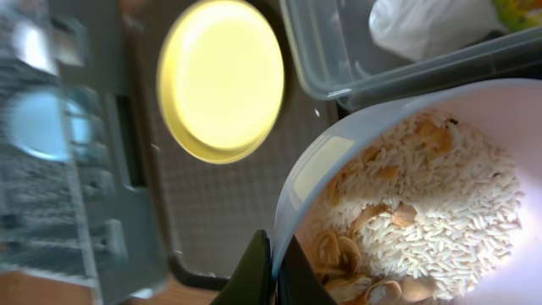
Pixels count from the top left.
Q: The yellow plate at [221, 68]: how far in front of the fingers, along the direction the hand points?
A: roughly 10.5 in
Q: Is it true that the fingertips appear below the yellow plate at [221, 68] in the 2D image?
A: yes
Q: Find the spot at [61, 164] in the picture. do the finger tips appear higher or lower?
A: lower
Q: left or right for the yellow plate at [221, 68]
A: left
